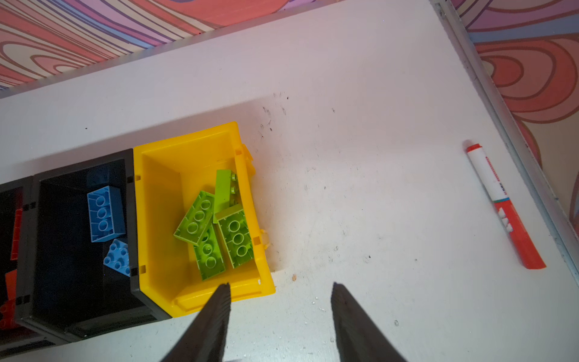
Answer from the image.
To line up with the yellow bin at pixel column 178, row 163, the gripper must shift left.
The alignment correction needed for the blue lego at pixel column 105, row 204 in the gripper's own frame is 9.1in left and 2.5in down.
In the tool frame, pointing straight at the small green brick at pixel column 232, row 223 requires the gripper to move down.
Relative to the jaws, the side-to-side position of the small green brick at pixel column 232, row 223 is 2.0in left.
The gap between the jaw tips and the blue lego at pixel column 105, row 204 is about 11.6in.
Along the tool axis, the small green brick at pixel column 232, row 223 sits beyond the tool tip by 5.2in.
